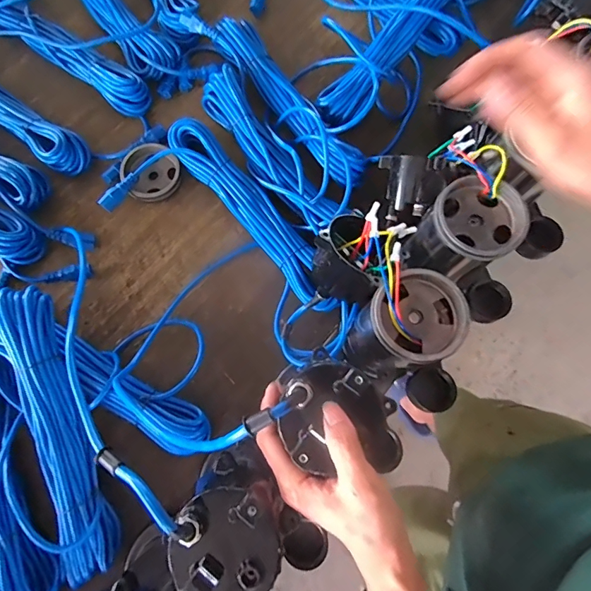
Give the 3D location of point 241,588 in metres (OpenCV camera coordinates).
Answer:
(-0.041, 0.211, 0.312)

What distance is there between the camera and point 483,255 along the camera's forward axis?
424 mm

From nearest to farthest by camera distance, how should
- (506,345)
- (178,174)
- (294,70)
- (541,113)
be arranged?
(541,113) < (178,174) < (294,70) < (506,345)

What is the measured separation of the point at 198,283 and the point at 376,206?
285 millimetres

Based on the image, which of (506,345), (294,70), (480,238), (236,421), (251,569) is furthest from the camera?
(506,345)

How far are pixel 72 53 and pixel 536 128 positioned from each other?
26.81 inches

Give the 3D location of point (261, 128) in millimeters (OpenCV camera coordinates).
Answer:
(-52, -251, 601)

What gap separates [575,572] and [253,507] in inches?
9.55

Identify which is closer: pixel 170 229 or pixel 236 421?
pixel 236 421

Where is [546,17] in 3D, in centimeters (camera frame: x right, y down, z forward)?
(37.8, -42.3, 63.1)

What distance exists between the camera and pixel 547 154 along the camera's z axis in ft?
0.952

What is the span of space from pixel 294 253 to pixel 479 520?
364 mm

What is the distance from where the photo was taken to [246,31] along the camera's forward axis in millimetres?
636

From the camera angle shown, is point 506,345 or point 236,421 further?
point 506,345

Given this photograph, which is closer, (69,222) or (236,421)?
(236,421)

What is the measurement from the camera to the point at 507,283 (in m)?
1.511

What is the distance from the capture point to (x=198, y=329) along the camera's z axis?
569 millimetres

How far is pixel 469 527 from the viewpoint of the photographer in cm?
47.3

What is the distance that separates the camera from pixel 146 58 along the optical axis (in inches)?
24.53

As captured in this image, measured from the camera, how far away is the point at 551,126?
0.279 metres

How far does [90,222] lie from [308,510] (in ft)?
1.690

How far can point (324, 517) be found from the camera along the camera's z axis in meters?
0.321

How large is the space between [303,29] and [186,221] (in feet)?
1.329
